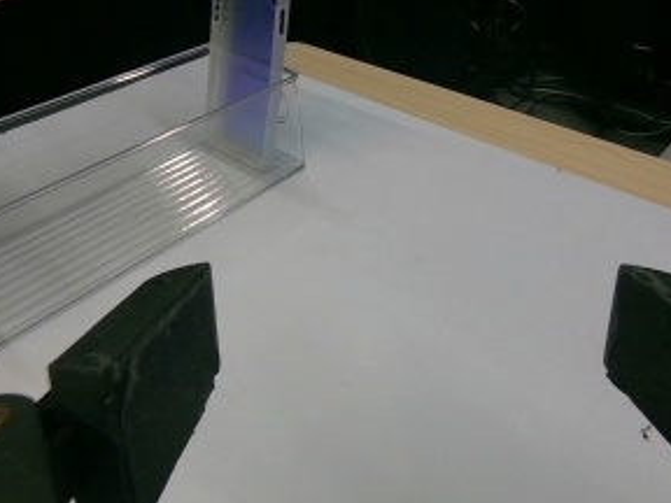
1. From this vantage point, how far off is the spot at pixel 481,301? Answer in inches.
11.0
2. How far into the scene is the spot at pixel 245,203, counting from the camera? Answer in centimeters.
36.2
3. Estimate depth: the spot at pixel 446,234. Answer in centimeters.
32.4
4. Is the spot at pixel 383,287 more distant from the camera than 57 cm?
No
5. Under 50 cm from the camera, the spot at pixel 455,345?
Yes
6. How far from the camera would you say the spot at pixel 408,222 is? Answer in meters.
0.336
